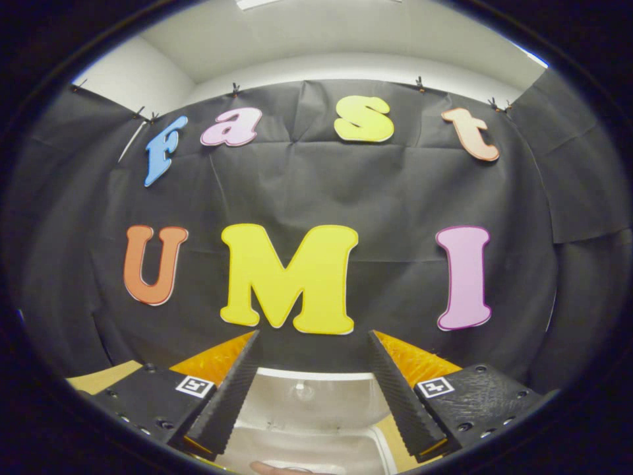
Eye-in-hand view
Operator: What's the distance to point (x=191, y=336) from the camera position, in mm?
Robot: The camera is separated from point (x=191, y=336) by 473 millimetres.
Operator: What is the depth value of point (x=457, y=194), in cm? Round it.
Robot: The z-distance from the camera to point (x=457, y=194) is 48 centimetres.
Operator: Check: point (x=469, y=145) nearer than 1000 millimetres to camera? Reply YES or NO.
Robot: YES
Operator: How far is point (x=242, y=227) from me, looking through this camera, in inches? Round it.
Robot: Point (x=242, y=227) sits 21 inches from the camera.
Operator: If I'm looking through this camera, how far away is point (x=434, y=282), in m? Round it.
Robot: The range from the camera to point (x=434, y=282) is 0.44 metres.
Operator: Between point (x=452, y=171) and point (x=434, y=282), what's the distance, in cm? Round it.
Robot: The Euclidean distance from point (x=452, y=171) to point (x=434, y=282) measures 36 centimetres.
